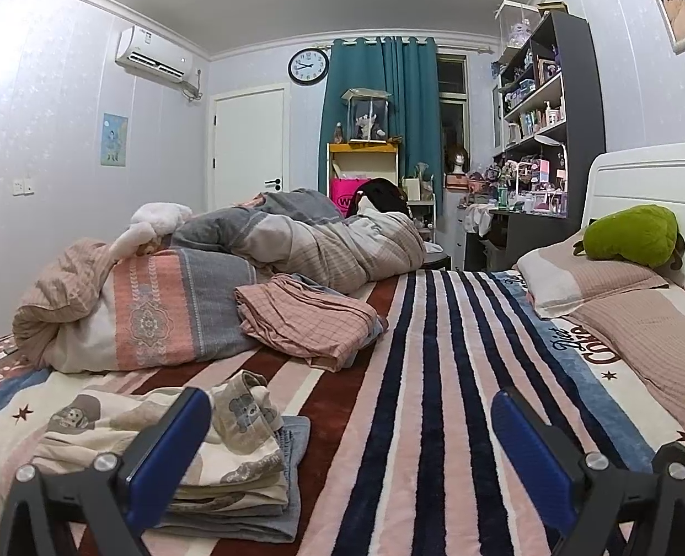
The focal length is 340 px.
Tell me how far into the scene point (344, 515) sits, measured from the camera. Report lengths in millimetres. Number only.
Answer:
281
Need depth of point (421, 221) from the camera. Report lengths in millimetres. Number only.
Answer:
2964
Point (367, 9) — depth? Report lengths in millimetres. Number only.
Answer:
2334
